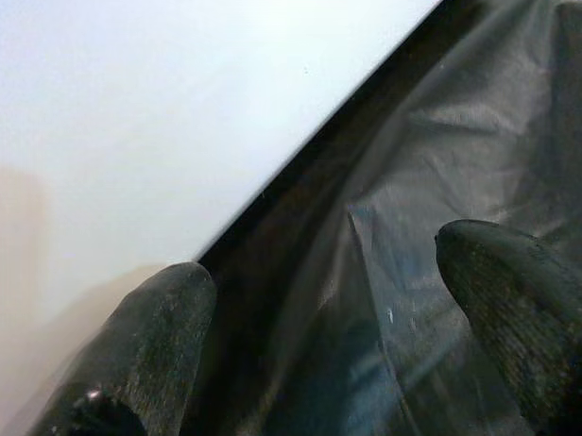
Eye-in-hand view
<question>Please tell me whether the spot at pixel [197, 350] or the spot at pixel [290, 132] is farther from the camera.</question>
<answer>I think the spot at pixel [290, 132].</answer>
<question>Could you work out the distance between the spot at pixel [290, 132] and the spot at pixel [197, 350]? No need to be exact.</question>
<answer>Straight line: 9 centimeters.</answer>
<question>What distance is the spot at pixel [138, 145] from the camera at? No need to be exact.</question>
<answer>I'd say 10 centimeters.</answer>
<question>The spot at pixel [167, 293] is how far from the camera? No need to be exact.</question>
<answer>Roughly 8 centimeters from the viewpoint.</answer>
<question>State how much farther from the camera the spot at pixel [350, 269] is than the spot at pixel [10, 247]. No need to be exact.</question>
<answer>Roughly 8 centimeters.</answer>
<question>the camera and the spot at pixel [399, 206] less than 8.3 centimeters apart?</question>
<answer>no</answer>
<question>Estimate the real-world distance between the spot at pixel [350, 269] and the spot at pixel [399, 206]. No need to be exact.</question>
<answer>4 centimeters</answer>
